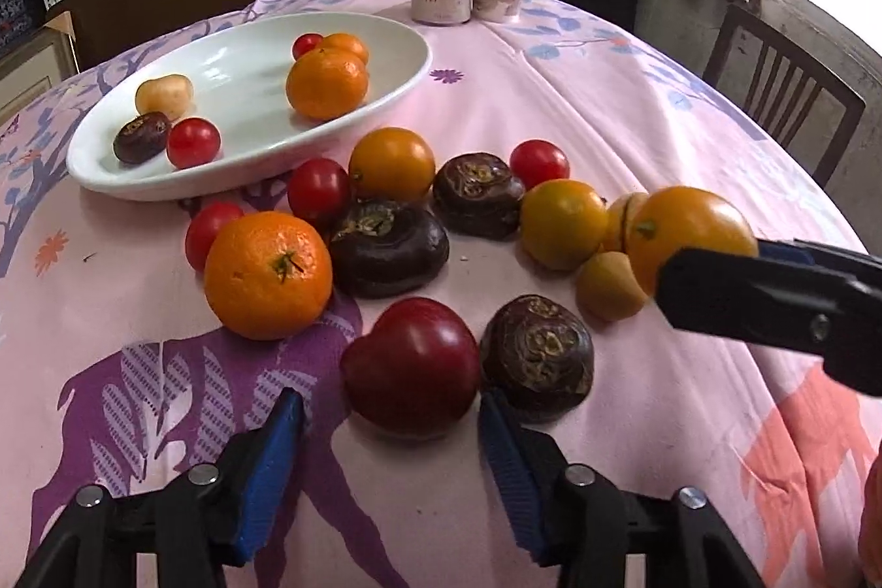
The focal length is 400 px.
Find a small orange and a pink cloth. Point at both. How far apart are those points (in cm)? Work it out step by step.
Small orange: pixel (266, 273), depth ≈ 11.9 cm
Pink cloth: pixel (81, 359), depth ≈ 14.2 cm
Gap in the image plane ≈ 10.8 cm
Depth gap = 14.2 − 11.9 = 2.3 cm
Distance = √(gap in the image plane² + depth gap²) = √(10.8² + 2.3²) = 11.0 cm
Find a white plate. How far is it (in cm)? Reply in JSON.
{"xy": [238, 70], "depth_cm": 28.2}
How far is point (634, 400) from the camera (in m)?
0.125
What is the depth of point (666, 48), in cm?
102.8
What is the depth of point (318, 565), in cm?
10.1
